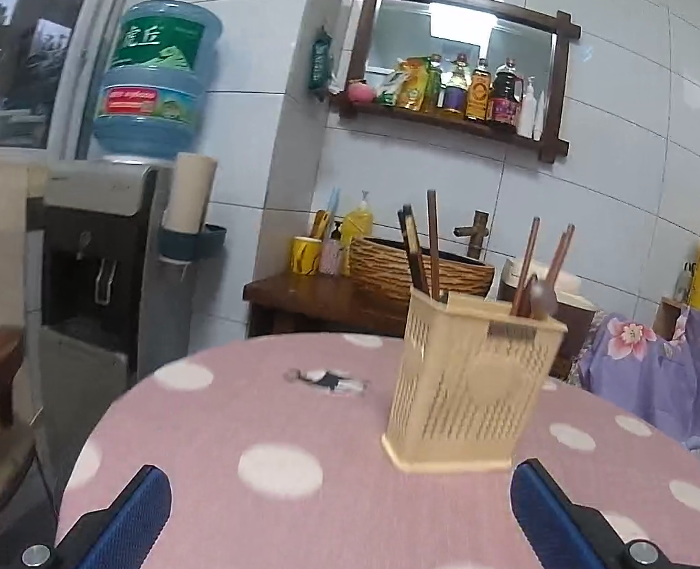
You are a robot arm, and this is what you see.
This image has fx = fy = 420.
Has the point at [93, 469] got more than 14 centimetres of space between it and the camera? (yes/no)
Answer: Yes
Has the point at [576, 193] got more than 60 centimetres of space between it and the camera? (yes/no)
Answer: Yes
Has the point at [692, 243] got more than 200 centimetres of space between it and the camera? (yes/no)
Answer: No
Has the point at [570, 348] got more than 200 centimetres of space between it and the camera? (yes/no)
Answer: No
